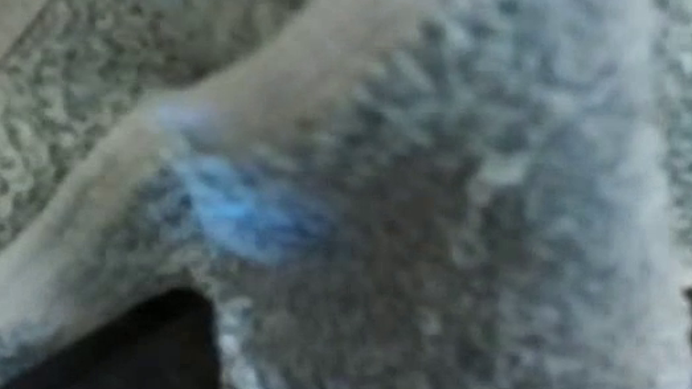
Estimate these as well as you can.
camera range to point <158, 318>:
0.121 m.
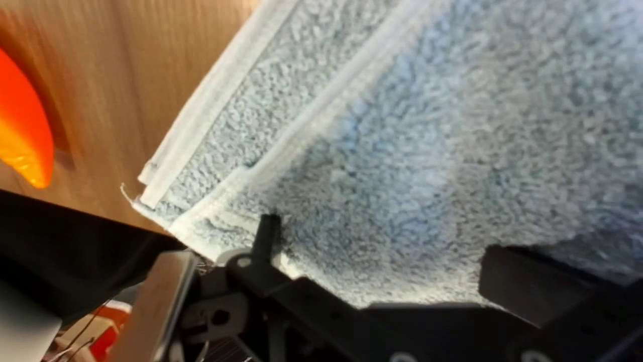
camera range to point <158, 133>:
0.159 m.
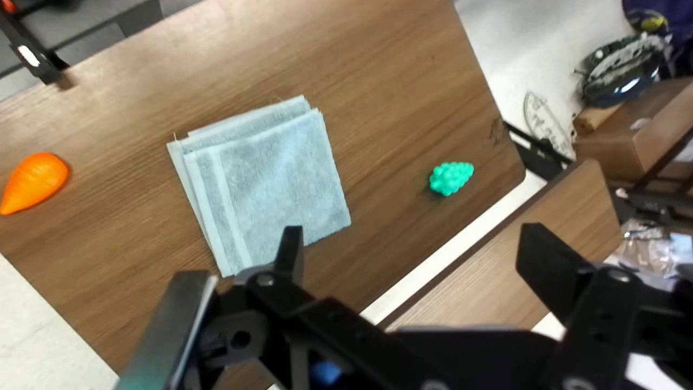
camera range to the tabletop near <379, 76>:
0.534 m.
